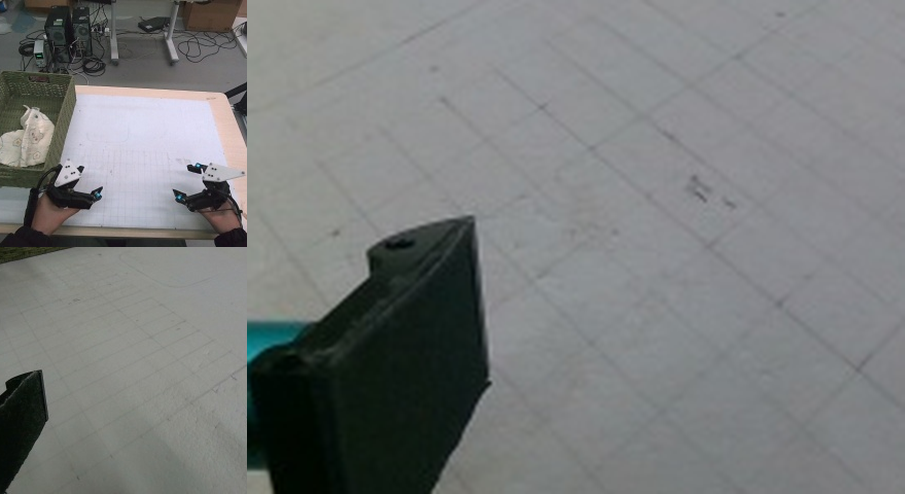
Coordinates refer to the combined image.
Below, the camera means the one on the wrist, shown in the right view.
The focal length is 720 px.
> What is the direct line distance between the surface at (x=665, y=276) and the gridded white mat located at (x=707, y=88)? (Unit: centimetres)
roughly 7.2 cm
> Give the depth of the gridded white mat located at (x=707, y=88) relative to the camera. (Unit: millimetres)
roughly 219 mm
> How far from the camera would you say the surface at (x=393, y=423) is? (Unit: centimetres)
roughly 8.1 cm
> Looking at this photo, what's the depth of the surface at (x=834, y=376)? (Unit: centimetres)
roughly 15.9 cm
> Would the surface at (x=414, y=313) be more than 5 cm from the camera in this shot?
yes
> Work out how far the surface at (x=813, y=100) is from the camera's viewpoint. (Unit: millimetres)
roughly 212 mm
